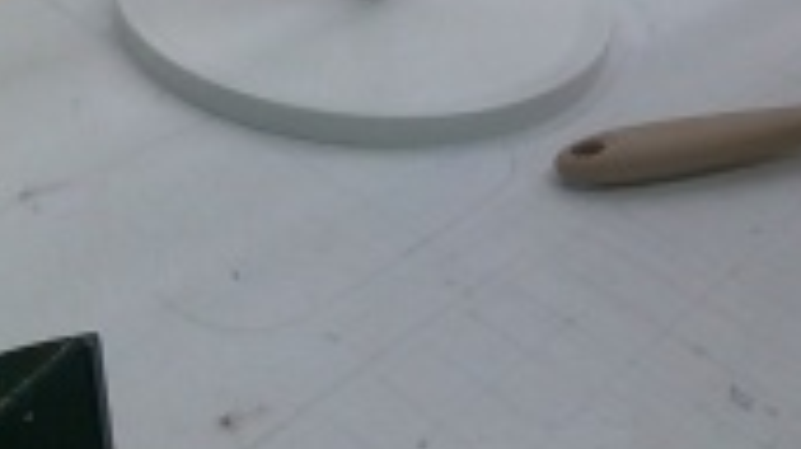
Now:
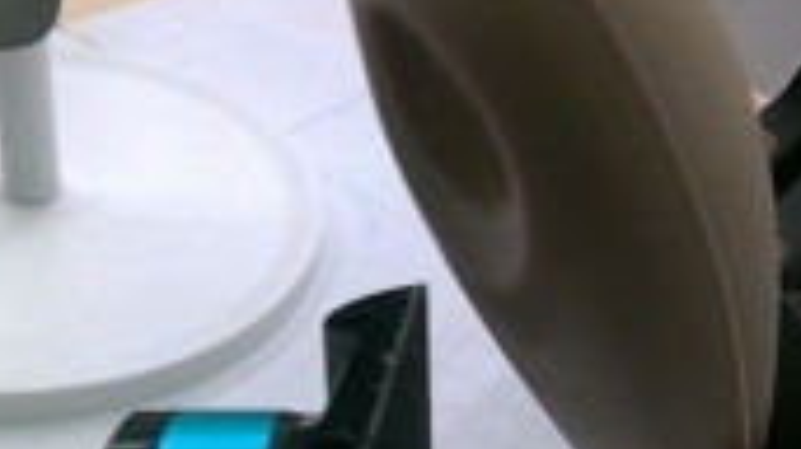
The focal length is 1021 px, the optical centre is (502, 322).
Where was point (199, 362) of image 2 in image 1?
[529, 108]
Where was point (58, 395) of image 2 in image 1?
[422, 122]
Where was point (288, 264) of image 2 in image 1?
[589, 42]
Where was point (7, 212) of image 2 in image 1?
[355, 0]
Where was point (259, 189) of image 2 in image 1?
out of view
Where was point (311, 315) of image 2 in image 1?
[609, 87]
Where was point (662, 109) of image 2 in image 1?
out of view
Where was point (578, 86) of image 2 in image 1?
out of view
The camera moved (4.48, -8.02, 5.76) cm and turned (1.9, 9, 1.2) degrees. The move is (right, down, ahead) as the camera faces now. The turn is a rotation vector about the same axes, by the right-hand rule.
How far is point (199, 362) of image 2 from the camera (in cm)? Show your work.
Match in image 1: (529, 108)
Lens distortion: small
Corrected for the turn = (529, 108) rotated by (-1.9, -9, -1.2) degrees = (364, 143)
Disparity in y = 143 - 362 = -219 px
Pixels from centre = 143 - 322 = -179 px
Depth = (focal length × move down - pixels from centre × move ahead) / disparity = (1021 × (-8.02) - (-179) × 5.76) / (-219) = (-8188.42 - (-1031.04)) / (-219) = -7157.38 / (-219) = 32.7 cm
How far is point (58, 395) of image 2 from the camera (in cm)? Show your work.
Match in image 1: (422, 122)
Lens distortion: small
Corrected for the turn = (422, 122) rotated by (-1.9, -9, -1.2) degrees = (254, 156)
Disparity in y = 156 - 395 = -239 px
Pixels from centre = 156 - 322 = -166 px
Depth = (focal length × move down - pixels from centre × move ahead) / disparity = (1021 × (-8.02) - (-166) × 5.76) / (-239) = (-8188.42 - (-956.16)) / (-239) = -7232.26 / (-239) = 30.3 cm
